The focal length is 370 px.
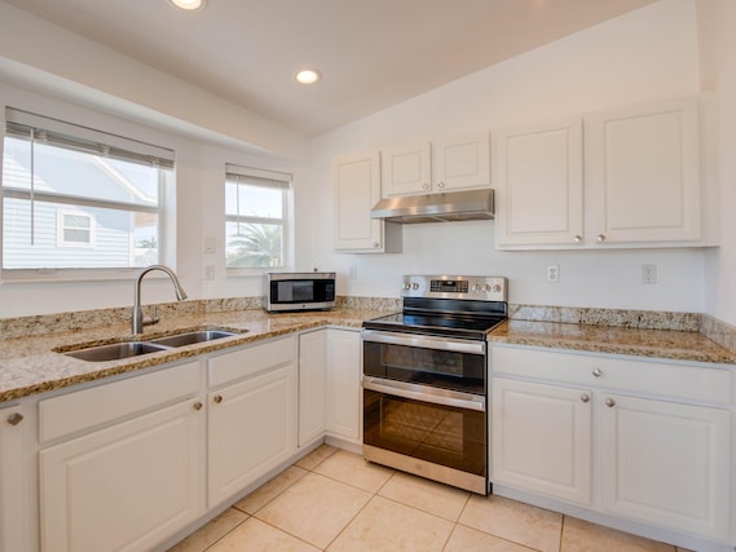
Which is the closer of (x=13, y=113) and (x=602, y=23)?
(x=13, y=113)

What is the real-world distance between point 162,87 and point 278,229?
1.35m

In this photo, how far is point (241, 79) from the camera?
225 centimetres

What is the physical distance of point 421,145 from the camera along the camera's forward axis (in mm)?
2424

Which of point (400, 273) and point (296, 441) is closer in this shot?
point (296, 441)

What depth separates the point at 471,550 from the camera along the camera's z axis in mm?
1619

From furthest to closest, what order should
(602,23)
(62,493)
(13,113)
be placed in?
(602,23)
(13,113)
(62,493)

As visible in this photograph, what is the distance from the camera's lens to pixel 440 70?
244cm

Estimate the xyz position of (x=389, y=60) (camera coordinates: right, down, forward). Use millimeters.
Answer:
(135, -1303, 2225)

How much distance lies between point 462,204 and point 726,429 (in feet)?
5.01

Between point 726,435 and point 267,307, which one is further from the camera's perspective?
point 267,307

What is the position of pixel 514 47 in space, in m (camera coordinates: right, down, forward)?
(0.91, -1.42, 2.28)

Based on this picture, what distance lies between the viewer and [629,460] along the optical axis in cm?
163

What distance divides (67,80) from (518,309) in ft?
8.91

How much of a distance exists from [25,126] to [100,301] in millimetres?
954

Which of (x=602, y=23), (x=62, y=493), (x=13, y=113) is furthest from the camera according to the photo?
(x=602, y=23)

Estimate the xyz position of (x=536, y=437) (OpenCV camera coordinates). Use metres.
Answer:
(0.84, 0.81, 1.83)

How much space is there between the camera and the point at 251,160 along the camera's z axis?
9.72 feet

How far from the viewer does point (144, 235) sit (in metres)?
2.43

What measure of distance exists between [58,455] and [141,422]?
0.88 feet

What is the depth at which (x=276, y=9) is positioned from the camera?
171 centimetres

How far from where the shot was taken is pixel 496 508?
1890 millimetres

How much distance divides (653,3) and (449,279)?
1.92 m
